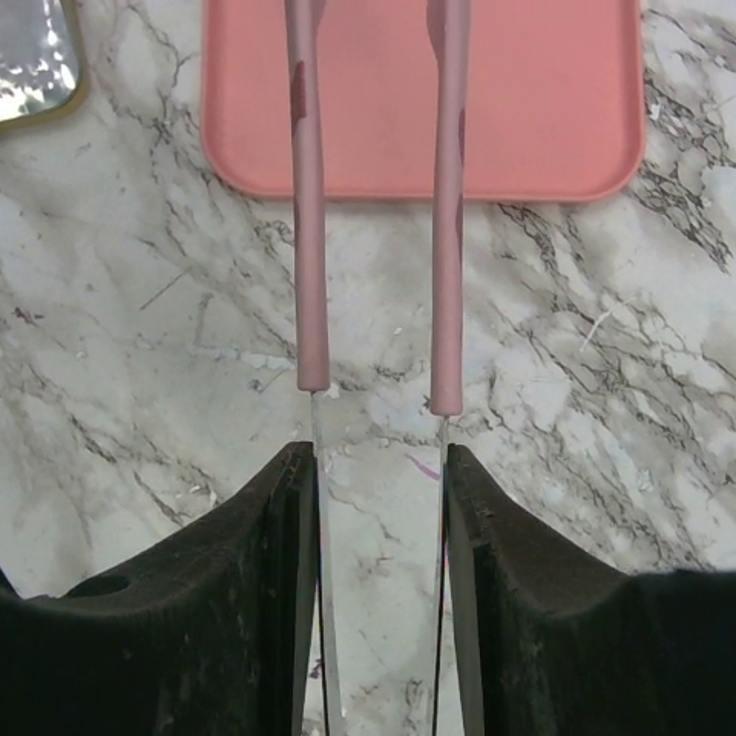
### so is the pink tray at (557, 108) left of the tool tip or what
No

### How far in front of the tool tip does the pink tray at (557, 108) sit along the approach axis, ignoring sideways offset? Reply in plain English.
Roughly 244 mm ahead of the tips.

